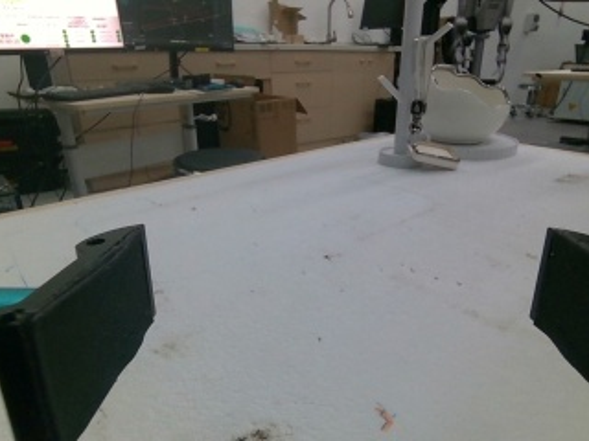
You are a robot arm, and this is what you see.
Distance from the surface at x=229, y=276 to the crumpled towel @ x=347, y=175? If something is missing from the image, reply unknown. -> unknown
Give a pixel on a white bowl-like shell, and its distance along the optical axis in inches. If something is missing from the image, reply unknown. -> x=466, y=103, 20.6 in
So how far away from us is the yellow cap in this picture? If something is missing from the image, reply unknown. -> unknown
